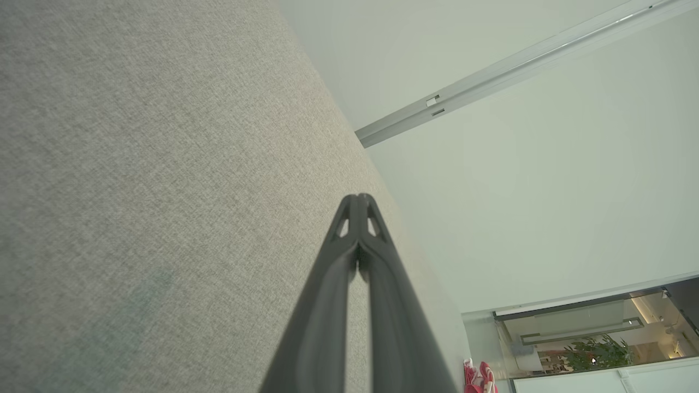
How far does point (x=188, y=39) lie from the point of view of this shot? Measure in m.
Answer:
0.194 meters, roughly.
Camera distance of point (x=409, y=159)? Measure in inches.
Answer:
33.0 inches or so.
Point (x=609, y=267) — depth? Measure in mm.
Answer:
Roughly 933 millimeters from the viewpoint.
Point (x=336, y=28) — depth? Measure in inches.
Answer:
I'd say 25.4 inches.
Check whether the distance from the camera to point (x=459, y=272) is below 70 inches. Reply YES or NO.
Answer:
YES
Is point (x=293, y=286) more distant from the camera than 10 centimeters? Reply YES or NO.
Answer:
YES
